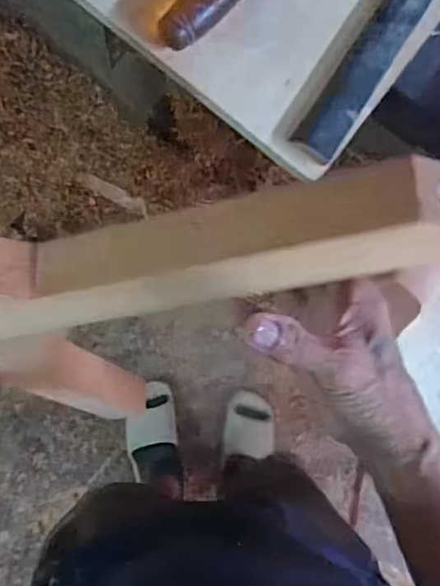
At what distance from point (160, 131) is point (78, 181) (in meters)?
0.211

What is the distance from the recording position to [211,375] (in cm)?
130.3

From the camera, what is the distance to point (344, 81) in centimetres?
51.3

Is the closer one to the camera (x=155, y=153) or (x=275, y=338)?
(x=275, y=338)

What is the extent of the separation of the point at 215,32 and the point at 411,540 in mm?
414

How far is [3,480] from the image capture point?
1226 millimetres

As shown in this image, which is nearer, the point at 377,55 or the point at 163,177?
the point at 377,55

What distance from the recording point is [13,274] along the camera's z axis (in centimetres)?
37.7

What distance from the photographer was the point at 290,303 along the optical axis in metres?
0.410

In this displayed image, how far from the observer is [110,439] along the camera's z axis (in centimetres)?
123.6

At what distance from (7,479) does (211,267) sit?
1.067 meters

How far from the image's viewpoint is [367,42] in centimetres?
51.8

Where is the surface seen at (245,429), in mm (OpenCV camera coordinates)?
(53, 289, 1239)

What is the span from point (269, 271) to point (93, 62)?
1041mm

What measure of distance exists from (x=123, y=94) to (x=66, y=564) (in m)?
0.974

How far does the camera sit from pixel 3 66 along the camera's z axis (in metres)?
1.250

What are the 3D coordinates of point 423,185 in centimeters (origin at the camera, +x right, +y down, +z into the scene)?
(10.4, -5.4, 31.3)

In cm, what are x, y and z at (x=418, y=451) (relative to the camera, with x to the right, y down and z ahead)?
(11.6, 9.3, 34.6)

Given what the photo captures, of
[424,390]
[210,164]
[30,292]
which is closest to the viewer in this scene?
[30,292]

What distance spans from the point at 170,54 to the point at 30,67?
866 millimetres

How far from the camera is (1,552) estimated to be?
3.950 feet

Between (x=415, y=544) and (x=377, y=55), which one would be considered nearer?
(x=415, y=544)

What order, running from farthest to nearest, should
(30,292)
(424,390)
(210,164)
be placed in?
(210,164) > (424,390) > (30,292)
